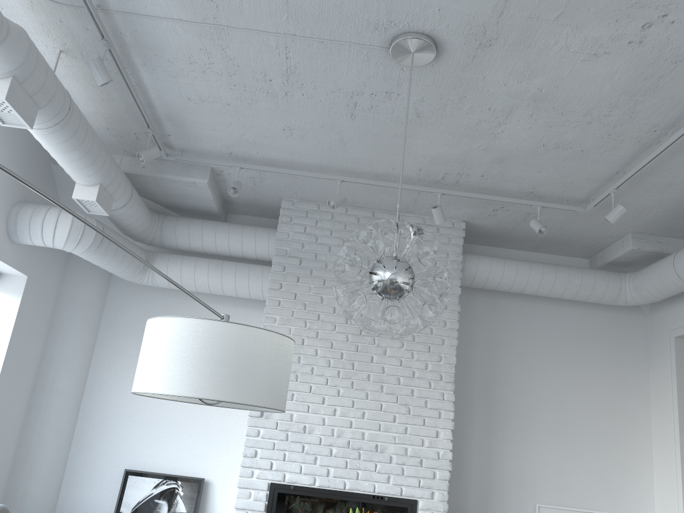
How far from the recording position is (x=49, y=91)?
125 inches

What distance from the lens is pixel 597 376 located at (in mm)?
5589

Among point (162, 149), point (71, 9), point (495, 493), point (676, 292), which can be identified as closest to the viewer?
point (71, 9)

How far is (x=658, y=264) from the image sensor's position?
4935mm

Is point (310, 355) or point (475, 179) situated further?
point (310, 355)

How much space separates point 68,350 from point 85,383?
36 cm

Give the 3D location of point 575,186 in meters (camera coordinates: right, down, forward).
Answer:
(1.75, -0.53, 4.44)

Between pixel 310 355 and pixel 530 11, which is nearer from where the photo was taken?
pixel 530 11

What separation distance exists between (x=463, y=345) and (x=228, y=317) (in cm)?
419

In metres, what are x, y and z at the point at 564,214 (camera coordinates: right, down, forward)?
(1.87, -0.35, 4.96)

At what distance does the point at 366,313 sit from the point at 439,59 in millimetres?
1433

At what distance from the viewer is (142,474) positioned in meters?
5.07

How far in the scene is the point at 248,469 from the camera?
4627 millimetres

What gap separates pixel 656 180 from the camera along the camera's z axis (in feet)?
13.8

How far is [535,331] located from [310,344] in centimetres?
225

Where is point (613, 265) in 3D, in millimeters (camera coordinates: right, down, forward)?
(2575, 86, 5617)

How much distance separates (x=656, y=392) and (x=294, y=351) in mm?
3383

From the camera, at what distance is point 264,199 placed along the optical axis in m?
5.41

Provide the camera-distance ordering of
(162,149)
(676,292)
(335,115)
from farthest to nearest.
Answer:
1. (676,292)
2. (162,149)
3. (335,115)

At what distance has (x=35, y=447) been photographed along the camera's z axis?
193 inches

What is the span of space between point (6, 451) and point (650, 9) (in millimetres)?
5248

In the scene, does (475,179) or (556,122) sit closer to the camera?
(556,122)

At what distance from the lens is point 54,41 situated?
3447mm
